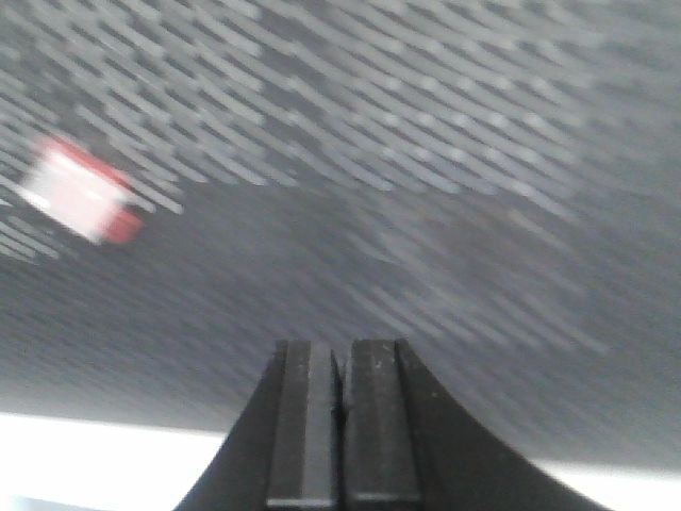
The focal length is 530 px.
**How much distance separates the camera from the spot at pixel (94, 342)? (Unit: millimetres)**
326 mm or so.

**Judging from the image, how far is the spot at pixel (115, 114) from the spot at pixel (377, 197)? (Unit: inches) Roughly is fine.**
I'd say 6 in.

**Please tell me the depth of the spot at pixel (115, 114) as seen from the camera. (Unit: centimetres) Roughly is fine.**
The depth is 27 cm.

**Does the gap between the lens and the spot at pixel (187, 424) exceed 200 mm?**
yes

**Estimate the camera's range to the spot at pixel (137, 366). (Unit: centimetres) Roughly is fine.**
It's roughly 33 cm from the lens.

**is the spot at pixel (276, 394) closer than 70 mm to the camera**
no

